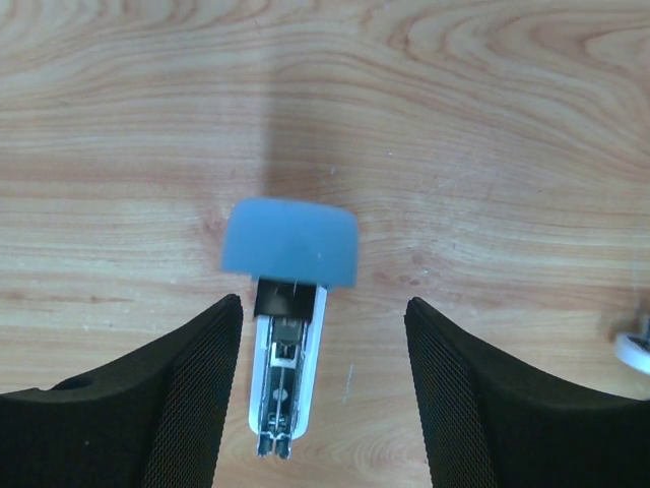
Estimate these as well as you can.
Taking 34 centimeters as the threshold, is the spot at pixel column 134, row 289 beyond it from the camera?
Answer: no
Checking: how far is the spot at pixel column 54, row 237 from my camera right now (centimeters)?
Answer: That's 20 centimeters.
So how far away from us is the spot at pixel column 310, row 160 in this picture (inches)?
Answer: Depth: 7 inches.
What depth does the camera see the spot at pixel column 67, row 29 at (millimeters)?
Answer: The depth is 173 millimeters.
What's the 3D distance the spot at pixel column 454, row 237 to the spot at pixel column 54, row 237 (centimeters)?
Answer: About 18 centimeters.
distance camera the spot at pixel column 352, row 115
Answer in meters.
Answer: It's roughly 0.18 meters from the lens.
